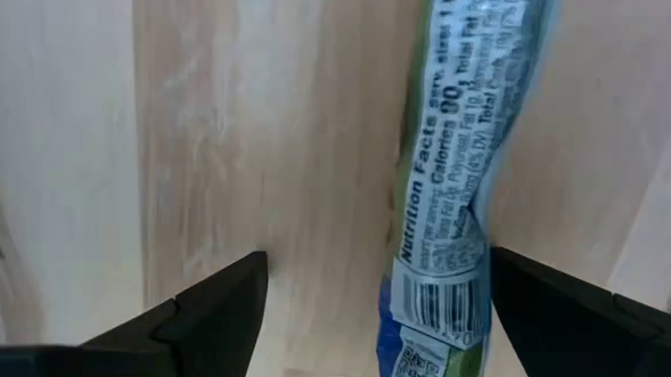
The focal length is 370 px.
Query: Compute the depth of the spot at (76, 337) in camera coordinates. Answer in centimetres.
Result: I'd estimate 12.5 cm.
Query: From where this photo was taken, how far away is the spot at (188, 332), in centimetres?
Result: I'd say 6.2 cm.
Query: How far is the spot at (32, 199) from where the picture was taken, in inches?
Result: 4.3 in, roughly.
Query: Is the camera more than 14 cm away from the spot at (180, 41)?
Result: no
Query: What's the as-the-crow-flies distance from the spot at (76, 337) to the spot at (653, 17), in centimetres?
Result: I get 19.0 cm.
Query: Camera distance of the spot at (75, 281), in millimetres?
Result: The depth is 117 mm.
